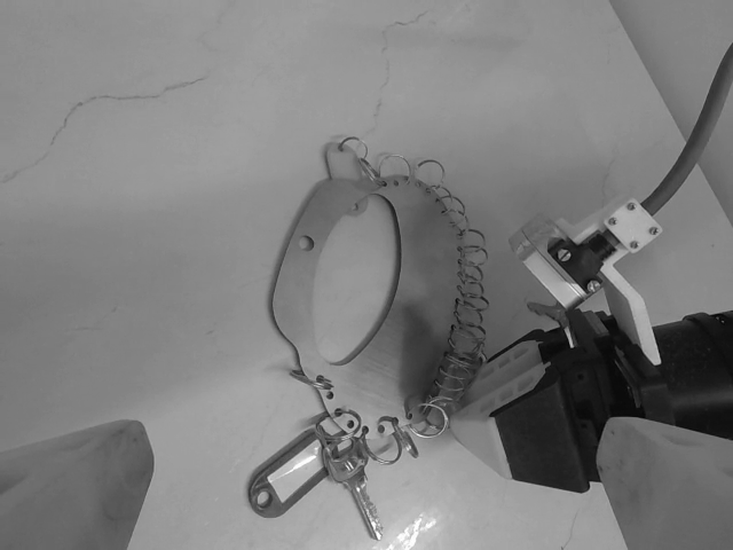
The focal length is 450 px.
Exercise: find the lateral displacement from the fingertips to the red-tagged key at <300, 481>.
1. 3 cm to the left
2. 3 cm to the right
1. 3 cm to the left
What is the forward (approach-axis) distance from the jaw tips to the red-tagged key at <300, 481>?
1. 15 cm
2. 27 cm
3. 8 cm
3. 8 cm
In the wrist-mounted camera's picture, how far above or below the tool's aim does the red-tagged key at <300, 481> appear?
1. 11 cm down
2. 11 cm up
1. 11 cm down
